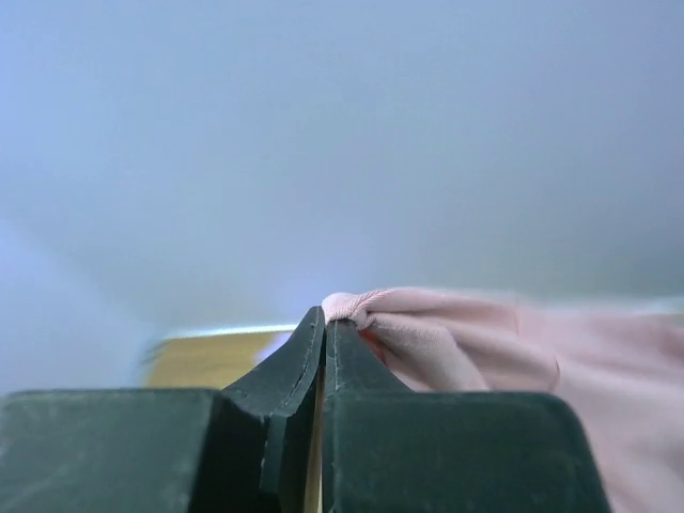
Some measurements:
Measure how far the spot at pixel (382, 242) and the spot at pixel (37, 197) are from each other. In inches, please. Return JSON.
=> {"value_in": 23.7}
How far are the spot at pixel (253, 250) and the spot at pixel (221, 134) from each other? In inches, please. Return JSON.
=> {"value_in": 9.3}
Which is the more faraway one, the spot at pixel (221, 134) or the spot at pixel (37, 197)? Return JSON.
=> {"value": "spot at pixel (37, 197)"}
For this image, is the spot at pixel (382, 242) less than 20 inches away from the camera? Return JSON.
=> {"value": false}
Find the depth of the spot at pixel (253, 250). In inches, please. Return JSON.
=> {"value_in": 28.4}
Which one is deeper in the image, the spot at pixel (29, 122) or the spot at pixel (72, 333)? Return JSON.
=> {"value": "spot at pixel (72, 333)"}
